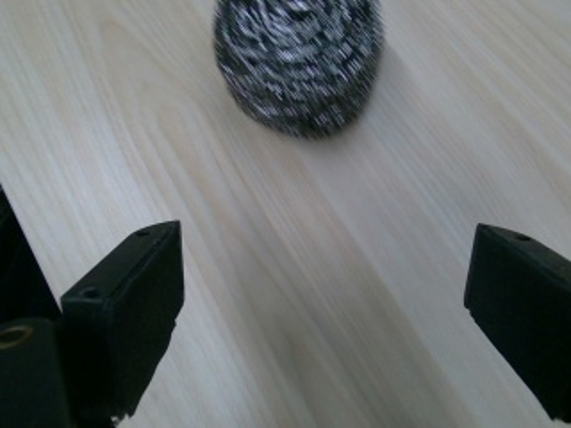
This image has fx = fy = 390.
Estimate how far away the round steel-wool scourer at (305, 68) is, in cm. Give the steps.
Real size ≈ 5.2 cm
Edges: (220, 68), (375, 68)
Size in the image = 375 − 220 = 155 px
Depth = focal length × real size ÷ size in the image = 390 × 5.2 ÷ 155 = 13.1 cm
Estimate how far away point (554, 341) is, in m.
0.07
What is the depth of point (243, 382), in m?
0.14
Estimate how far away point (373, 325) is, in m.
0.14
